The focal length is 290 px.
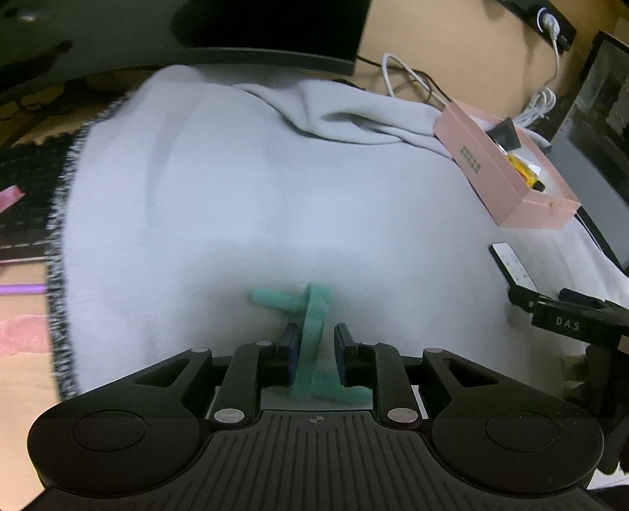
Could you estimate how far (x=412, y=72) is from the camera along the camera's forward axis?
0.411 meters

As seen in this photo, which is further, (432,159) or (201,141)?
(432,159)

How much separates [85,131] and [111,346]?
0.188 meters

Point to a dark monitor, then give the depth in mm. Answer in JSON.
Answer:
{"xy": [196, 28], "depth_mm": 202}

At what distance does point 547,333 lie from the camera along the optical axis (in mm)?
228

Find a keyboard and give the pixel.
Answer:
[28, 196]

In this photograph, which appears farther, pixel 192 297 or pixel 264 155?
pixel 264 155

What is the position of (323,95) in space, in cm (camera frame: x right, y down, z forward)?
(0.8, -18.3, 29.2)

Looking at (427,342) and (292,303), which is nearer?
(292,303)

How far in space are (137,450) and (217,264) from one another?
5.17 inches

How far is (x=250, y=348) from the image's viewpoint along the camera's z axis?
0.094 metres

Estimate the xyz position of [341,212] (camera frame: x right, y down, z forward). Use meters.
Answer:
(0.021, -0.040, 0.249)

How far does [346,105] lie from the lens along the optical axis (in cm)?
30.0

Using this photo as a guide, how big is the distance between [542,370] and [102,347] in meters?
0.349

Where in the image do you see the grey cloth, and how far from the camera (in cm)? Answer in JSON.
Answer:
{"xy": [235, 188], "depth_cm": 18.7}

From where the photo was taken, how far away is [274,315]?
0.170 m

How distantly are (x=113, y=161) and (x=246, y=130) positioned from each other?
0.110 meters

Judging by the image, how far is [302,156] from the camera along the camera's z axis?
0.286 m

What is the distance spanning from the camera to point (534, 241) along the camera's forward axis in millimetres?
323

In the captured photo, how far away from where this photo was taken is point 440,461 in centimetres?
4.3
